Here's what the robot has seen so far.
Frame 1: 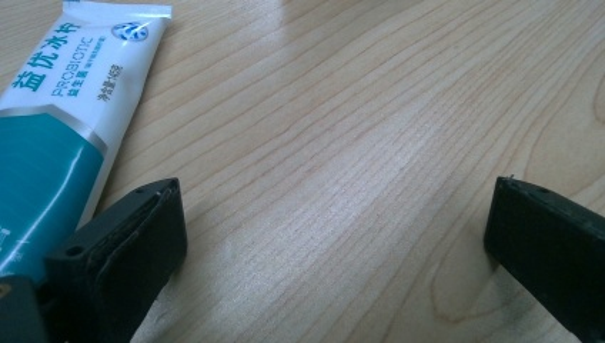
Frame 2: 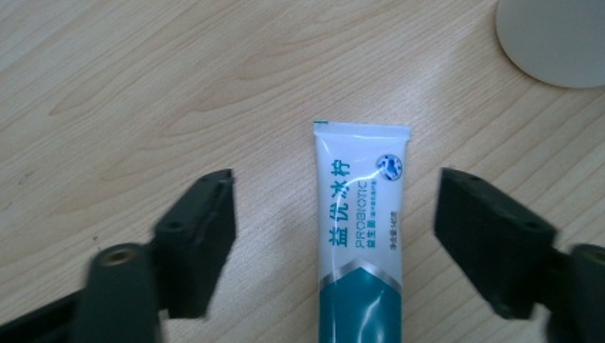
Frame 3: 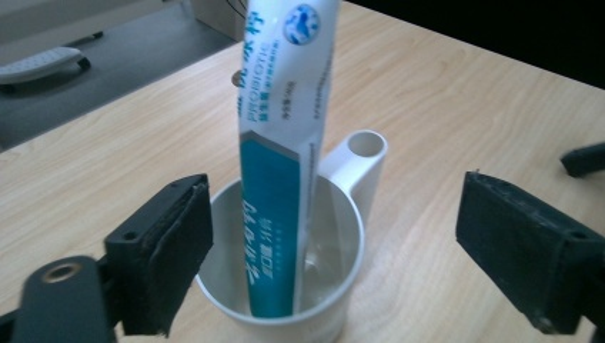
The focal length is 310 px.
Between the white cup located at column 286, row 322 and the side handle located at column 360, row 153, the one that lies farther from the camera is the side handle.
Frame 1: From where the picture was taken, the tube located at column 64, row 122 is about 0.10m away.
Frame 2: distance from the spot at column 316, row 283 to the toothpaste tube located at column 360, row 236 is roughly 0.03m
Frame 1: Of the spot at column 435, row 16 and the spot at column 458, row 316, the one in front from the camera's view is the spot at column 458, row 316.
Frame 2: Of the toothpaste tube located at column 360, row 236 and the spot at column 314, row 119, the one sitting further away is the spot at column 314, row 119.
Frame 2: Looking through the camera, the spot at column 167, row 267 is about 0.07m away.
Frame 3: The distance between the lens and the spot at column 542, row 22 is 0.60m.
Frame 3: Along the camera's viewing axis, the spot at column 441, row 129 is 0.31m out.
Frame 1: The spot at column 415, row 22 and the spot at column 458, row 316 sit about 0.12m from each other.
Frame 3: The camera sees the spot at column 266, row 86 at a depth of 0.11m.
